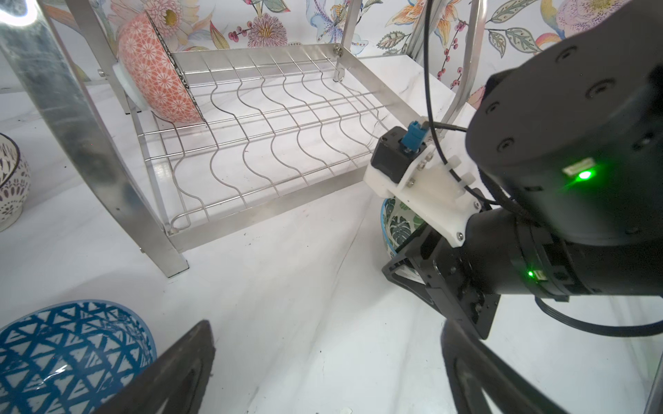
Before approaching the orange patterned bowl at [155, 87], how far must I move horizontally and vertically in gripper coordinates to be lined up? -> left 17.6 centimeters, then up 7.8 centimeters
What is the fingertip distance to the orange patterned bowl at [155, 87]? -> 28.2 centimeters
